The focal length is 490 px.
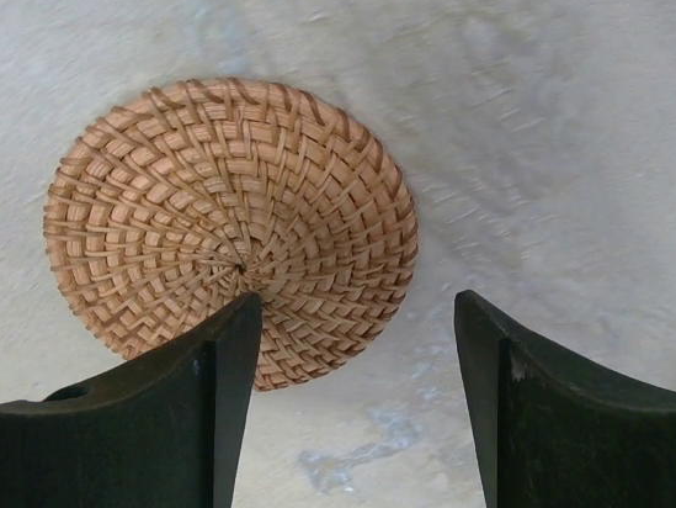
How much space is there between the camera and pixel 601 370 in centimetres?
8.4

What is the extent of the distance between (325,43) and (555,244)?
101mm

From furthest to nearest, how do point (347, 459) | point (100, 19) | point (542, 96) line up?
point (347, 459) > point (542, 96) > point (100, 19)

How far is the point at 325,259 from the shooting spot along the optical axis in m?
0.148

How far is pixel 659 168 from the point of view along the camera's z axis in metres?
0.150

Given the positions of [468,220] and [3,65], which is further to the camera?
[468,220]

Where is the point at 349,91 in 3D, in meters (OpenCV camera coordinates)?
(0.003, -0.043, 0.127)

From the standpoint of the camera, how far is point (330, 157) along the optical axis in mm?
133

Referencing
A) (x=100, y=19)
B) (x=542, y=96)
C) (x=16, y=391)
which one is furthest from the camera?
(x=16, y=391)

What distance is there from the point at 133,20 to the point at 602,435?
12.5 centimetres

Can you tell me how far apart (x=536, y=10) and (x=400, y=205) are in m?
0.063

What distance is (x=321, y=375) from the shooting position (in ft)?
0.567

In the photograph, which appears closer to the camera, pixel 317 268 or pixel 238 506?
pixel 317 268

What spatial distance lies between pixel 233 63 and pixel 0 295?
0.101m

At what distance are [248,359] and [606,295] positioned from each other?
0.134 m

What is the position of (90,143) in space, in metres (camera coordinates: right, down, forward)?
(-0.064, -0.028, 0.127)

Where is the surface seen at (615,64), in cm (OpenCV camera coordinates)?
(7.8, -5.3, 13.1)

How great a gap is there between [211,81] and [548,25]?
3.52 inches

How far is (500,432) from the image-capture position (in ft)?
0.327

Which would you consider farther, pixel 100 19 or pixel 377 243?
pixel 377 243

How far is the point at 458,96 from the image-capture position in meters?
0.131

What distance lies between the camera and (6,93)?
0.394 ft

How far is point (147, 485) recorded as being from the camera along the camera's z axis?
7.3cm
